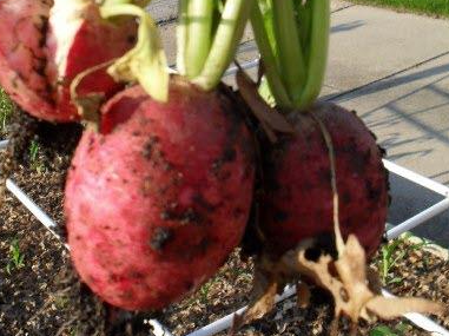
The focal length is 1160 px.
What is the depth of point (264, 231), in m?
0.243
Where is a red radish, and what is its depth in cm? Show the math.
Pixel: (159, 196)
Endpoints: (112, 304), (204, 92)
Size in pixels = sqrt((204 - 112)^2 + (304 - 92)^2) = 231 px
True size ≈ 4.6 cm
Distance = focal length * true size / size in pixels = 1160 * 4.6 / 231 = 23.1 cm
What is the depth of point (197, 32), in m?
0.229
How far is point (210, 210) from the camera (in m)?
0.228
